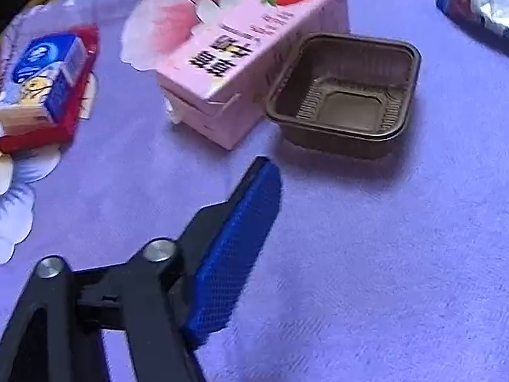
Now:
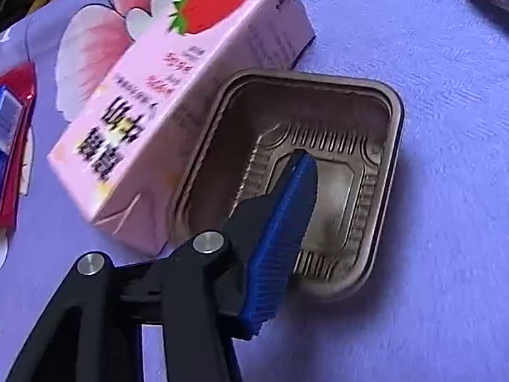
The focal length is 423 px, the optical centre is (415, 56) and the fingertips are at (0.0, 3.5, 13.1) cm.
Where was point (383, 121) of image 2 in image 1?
[405, 70]
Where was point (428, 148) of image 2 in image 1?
[426, 95]
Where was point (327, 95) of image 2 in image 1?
[370, 50]
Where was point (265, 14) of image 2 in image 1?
[330, 3]
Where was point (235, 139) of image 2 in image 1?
[302, 75]
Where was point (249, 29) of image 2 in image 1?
[321, 9]
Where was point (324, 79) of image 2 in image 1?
[370, 39]
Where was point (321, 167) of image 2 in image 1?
[357, 99]
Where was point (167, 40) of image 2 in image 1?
[262, 8]
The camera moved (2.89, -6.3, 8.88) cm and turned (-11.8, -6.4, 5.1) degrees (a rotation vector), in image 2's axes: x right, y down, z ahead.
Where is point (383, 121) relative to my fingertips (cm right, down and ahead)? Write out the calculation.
Match in image 1: (405, 70)
Lens distortion: small
Without the rotation = (405, 70) rotated by (11.8, 6.4, -5.1) degrees = (450, -19)
Disparity in y = -19 − 121 = -140 px
Pixels from centre = -19 − 56 = -75 px
Depth = (focal length × move down − pixels from centre × move ahead) / disparity = (423 × (-6.3) − (-75) × 8.88) / (-140) = (-2664.9 − (-666)) / (-140) = -1998.9 / (-140) = 14.3 cm
Right of the camera = (x − centre x) × depth / focal length = (383 − 415) × 14.3 / 423 = -1.1 cm
Down from the camera = (y − centre y) × depth / focal length = (121 − 56) × 14.3 / 423 = 2.2 cm
Offset = (right, down, depth) − fingertips = (-1.1, 2.2, 14.3) − (0.0, 3.5, 13.1) = (-1.1, -1.3, 1.2) cm
Is that point where the fingertips would close? maybe
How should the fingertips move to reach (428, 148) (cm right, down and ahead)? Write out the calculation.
Match in image 1: (426, 95)
Lens distortion: small
Without the rotation = (426, 95) rotated by (11.8, 6.4, -5.1) degrees = (473, 4)
Disparity in y = 4 − 148 = -144 px
Pixels from centre = 4 − 56 = -52 px
Depth = (focal length × move down − pixels from centre × move ahead) / disparity = (423 × (-6.3) − (-52) × 8.88) / (-144) = (-2664.9 − (-461.76)) / (-144) = -2203.14 / (-144) = 15.3 cm
Right of the camera = (x − centre x) × depth / focal length = (428 − 415) × 15.3 / 423 = 0.5 cm
Down from the camera = (y − centre y) × depth / focal length = (148 − 56) × 15.3 / 423 = 3.3 cm
Offset = (right, down, depth) − fingertips = (0.5, 3.3, 15.3) − (0.0, 3.5, 13.1) = (0.5, -0.2, 2.2) cm
Is that point where the fingertips would close? no
